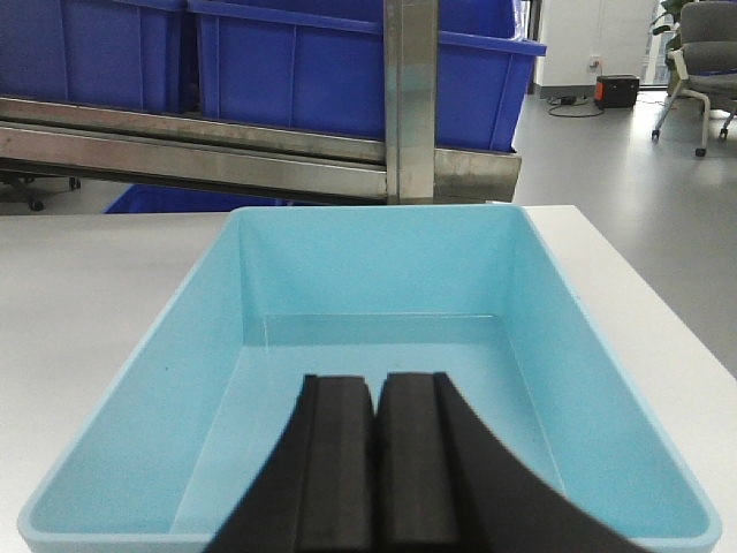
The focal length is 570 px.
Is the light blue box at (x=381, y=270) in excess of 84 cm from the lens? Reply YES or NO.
NO.
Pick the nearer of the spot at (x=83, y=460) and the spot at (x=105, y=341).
spot at (x=83, y=460)
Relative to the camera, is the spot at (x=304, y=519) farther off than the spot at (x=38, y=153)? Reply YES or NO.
NO.
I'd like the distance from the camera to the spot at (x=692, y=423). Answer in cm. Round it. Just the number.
39
